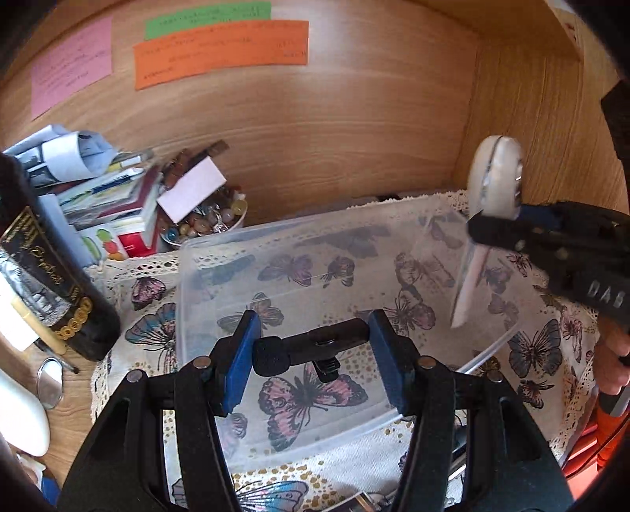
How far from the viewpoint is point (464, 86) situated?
0.291 metres

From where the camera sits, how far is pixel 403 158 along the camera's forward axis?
14.41 inches

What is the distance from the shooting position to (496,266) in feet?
0.856

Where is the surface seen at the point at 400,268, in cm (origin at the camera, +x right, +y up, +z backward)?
(9.4, -1.6, -25.6)

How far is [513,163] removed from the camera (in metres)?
0.094

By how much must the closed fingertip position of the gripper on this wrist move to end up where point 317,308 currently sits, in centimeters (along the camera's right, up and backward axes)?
(0.2, -1.5, -8.6)

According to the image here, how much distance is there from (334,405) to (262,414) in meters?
0.052

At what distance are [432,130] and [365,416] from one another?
420mm

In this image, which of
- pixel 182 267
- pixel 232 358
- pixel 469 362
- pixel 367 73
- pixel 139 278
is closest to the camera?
pixel 232 358

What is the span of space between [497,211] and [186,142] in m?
0.311

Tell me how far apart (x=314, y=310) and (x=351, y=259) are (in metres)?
0.079

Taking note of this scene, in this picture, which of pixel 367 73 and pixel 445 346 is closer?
pixel 445 346

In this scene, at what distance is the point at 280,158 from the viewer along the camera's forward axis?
30.2cm

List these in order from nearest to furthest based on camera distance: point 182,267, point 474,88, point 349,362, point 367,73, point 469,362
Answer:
point 469,362, point 182,267, point 349,362, point 367,73, point 474,88

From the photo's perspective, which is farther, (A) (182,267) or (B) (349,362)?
(B) (349,362)

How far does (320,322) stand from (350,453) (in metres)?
0.115

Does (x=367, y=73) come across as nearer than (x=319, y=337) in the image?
No

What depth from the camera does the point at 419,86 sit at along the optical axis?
0.925 ft

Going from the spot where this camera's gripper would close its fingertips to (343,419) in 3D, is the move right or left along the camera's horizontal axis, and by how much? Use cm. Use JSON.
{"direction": "right", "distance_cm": 2.0}

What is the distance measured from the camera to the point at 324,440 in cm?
13.2

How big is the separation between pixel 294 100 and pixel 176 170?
0.539 ft

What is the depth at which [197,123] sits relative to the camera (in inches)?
9.07

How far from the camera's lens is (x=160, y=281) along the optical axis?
8.06 inches

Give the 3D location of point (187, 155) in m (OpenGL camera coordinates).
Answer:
(-0.132, 0.102, -0.210)

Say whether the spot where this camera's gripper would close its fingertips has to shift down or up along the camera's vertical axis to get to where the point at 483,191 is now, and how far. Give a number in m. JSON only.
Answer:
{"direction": "up", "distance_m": 0.070}

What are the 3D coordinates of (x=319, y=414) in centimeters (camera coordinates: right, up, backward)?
(0.3, -11.5, -14.7)

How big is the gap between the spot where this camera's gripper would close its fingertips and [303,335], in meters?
0.021
